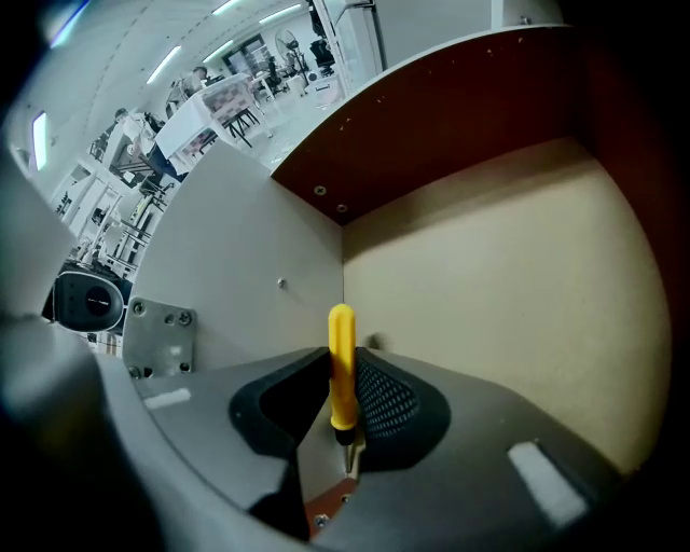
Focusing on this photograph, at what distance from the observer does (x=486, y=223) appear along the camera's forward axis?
0.305 ft

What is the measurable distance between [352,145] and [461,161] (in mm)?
92

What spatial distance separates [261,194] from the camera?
114mm

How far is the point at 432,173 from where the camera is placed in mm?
118

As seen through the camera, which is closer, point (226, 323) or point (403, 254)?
point (226, 323)

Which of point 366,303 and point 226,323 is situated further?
point 366,303

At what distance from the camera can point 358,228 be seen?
0.552 feet

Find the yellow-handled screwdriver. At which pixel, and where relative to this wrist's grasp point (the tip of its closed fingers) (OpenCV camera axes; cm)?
(342, 368), offset (0.6, 1.3, -0.8)

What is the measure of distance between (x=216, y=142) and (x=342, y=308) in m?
0.161

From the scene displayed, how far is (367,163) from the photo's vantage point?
0.115 m

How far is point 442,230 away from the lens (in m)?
0.114

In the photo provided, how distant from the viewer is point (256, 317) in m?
0.091

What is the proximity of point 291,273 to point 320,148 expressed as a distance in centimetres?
9.6

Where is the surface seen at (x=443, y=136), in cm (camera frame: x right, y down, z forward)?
(7.2, -9.6, 8.7)

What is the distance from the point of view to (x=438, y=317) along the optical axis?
0.333ft

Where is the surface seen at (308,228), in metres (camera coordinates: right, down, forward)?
(-0.033, -0.038, 0.146)

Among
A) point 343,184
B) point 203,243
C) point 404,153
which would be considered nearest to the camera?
point 203,243

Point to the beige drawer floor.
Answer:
(485,271)

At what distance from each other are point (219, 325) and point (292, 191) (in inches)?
4.83
